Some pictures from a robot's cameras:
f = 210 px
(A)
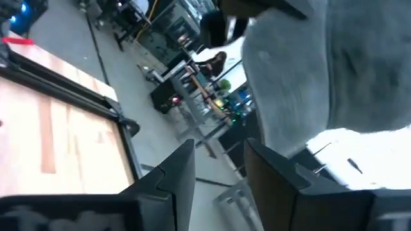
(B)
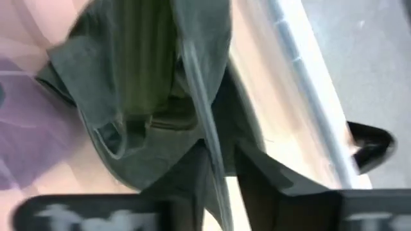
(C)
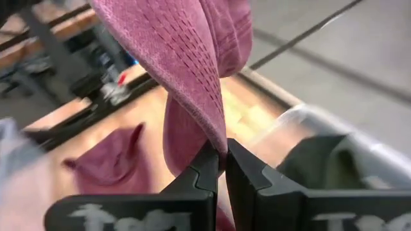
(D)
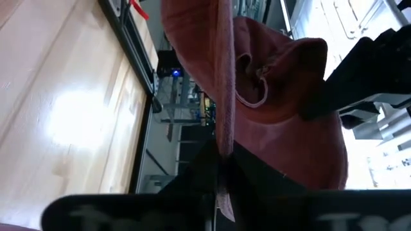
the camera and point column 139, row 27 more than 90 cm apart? Nope.
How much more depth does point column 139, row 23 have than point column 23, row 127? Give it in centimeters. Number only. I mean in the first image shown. 420
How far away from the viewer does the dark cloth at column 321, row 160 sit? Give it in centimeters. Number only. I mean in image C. 28
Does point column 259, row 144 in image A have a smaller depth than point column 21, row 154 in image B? Yep.
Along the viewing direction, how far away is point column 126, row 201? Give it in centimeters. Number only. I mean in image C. 3
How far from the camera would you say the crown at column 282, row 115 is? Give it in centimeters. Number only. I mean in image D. 18
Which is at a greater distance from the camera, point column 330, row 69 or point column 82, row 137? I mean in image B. point column 330, row 69
